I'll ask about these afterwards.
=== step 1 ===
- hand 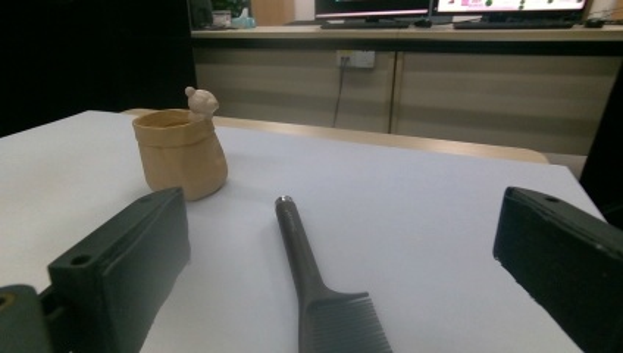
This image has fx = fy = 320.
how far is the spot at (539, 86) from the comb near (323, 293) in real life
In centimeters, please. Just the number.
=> 144.0
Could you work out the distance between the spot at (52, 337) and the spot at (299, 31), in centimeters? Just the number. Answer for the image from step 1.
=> 156.1
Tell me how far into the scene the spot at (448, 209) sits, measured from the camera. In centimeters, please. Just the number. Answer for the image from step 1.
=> 29.3
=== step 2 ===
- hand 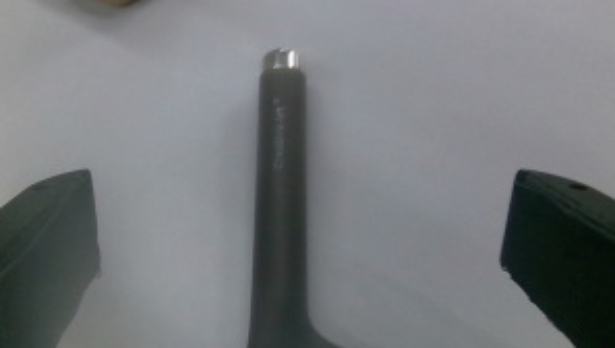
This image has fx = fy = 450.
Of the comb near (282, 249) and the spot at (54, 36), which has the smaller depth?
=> comb near (282, 249)
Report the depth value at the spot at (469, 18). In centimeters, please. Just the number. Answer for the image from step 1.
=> 152.4
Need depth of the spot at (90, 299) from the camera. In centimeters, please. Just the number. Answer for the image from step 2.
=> 16.1
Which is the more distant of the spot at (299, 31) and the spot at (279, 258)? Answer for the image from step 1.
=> spot at (299, 31)
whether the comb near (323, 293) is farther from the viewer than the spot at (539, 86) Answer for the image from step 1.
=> No
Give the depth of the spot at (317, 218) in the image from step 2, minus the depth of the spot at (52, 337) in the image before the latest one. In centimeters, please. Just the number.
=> 12.0
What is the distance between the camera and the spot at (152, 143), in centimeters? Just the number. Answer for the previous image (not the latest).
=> 29.8
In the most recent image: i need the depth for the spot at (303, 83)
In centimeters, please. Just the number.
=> 17.5
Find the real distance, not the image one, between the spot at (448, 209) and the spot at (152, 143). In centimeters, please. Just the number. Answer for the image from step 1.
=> 28.2
